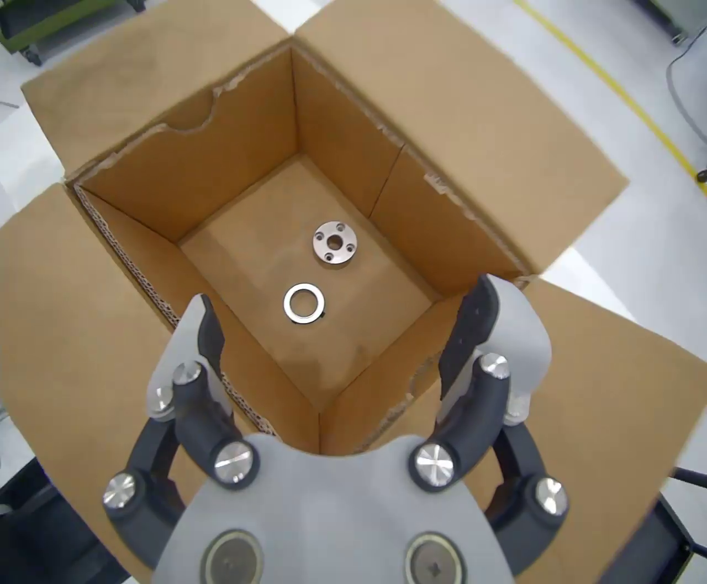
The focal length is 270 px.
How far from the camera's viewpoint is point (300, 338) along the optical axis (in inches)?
13.12

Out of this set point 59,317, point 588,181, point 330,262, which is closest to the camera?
point 59,317

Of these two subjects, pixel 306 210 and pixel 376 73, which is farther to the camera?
pixel 306 210

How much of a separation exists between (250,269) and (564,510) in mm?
345

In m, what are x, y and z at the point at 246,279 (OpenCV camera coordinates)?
(-0.129, -0.005, 0.340)

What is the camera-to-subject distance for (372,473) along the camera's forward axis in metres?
0.055

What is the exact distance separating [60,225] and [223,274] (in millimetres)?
170

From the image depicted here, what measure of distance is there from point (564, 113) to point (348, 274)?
27.7cm

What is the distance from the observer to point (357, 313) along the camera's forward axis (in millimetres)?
345

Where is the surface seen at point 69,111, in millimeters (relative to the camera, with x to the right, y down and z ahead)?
(-236, -147, 199)

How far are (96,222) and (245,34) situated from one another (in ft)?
0.701

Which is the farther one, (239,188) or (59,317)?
(239,188)

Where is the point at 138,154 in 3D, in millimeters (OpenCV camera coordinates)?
(-178, -111, 216)

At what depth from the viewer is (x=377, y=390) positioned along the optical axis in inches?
9.79

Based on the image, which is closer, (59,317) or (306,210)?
(59,317)

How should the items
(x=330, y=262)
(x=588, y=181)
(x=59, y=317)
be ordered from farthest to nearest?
(x=330, y=262), (x=588, y=181), (x=59, y=317)

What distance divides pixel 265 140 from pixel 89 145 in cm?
17.2

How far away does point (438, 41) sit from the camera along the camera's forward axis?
22.6 centimetres

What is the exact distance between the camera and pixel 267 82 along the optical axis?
0.825 feet

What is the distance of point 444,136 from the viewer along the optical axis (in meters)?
0.217

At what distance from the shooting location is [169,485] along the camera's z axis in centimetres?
6.9

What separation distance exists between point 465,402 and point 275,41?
319 mm

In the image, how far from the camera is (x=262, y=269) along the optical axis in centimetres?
34.5
